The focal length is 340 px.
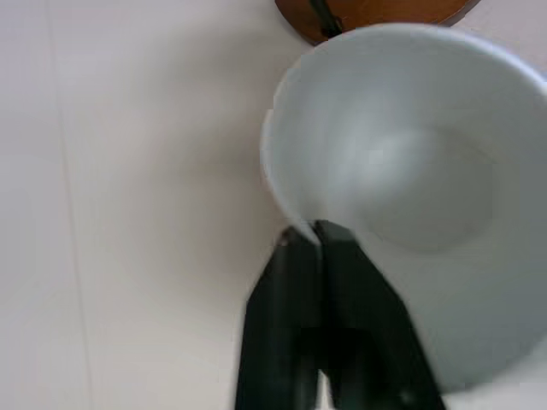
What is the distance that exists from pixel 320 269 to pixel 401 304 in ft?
0.056

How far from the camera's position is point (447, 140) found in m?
0.117

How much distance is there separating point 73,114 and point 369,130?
0.201 m

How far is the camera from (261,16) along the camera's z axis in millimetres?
166

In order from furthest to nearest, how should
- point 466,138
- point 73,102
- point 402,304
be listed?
point 73,102, point 466,138, point 402,304

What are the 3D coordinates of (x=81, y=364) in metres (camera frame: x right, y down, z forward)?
(-0.135, 0.110, 0.231)

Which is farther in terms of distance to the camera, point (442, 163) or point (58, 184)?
point (58, 184)

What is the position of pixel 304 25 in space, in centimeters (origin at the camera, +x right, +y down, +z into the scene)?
(1.4, -8.4, 15.2)

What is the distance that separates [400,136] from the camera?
122mm

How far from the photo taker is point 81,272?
0.226 meters

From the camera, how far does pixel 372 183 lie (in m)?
0.127

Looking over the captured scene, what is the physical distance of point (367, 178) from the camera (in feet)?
0.416

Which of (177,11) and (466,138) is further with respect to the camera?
(177,11)

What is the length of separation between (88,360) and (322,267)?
0.750 ft

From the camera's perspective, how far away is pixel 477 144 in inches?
4.35

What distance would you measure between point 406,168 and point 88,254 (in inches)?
8.10

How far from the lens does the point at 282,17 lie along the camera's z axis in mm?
161

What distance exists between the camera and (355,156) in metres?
0.124

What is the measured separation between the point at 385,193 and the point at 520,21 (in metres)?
0.079

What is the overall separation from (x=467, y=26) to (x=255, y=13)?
0.319 ft

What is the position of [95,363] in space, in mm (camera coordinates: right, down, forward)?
(-122, 107, 225)

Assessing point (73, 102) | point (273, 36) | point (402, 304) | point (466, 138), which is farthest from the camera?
point (73, 102)

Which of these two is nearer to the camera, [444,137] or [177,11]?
[444,137]
